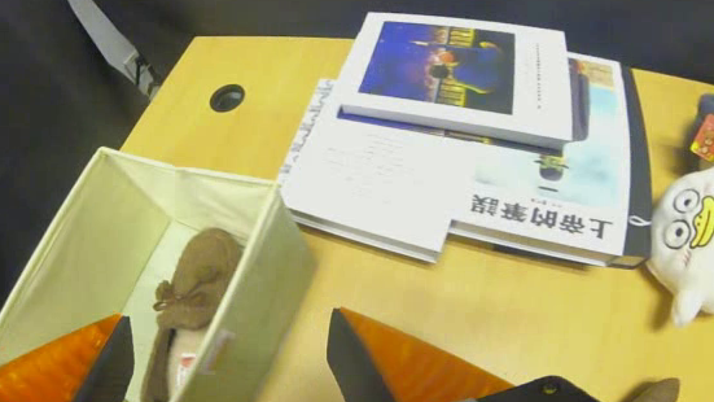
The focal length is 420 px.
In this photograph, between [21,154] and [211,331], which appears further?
[21,154]

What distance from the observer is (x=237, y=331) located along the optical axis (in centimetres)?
27.8

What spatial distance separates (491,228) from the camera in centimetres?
35.0

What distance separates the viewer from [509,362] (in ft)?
1.16

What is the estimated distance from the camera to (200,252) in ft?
1.28

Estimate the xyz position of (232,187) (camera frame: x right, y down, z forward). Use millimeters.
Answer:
(-93, -11, 310)

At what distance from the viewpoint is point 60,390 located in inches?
3.15

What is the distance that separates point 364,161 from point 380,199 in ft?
0.16

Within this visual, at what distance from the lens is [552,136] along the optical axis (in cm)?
35.2

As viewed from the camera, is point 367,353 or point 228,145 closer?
point 367,353

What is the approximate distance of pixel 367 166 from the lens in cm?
39.9

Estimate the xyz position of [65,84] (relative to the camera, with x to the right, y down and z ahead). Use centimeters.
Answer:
(-63.1, -28.9, 74.0)

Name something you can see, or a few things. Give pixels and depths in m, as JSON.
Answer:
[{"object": "wooden table", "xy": [528, 318], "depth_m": 0.373}, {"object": "square storage box", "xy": [114, 253], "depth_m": 0.389}]

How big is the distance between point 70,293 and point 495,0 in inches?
25.81

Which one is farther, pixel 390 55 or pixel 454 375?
pixel 390 55

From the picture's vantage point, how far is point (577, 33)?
19.77 inches

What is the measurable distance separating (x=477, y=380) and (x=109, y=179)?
0.38m

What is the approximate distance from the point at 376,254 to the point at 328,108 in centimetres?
18.1
